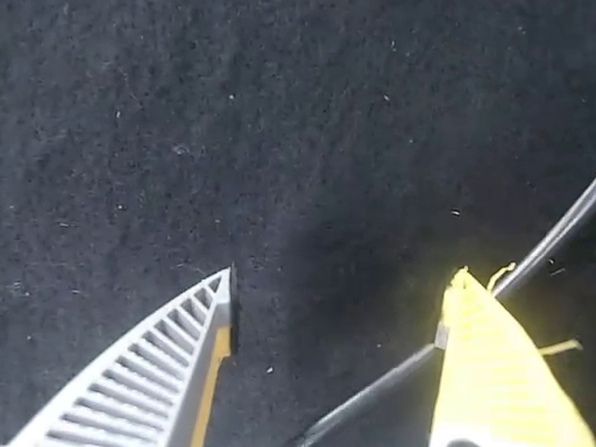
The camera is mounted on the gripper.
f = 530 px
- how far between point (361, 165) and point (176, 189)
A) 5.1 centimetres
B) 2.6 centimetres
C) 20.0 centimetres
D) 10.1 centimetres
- A) 5.1 centimetres
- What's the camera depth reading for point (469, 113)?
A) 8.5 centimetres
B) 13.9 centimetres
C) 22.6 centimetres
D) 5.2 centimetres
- B) 13.9 centimetres
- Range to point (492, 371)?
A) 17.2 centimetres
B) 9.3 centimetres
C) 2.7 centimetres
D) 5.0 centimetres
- B) 9.3 centimetres
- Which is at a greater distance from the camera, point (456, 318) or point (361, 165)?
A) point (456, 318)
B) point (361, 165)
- B) point (361, 165)
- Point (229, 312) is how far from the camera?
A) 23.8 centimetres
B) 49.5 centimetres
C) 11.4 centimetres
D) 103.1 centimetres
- C) 11.4 centimetres
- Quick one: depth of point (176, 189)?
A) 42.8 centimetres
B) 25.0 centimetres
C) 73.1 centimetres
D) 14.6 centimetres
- D) 14.6 centimetres
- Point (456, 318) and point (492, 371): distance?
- 1.7 centimetres
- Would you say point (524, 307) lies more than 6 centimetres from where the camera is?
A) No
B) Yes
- B) Yes
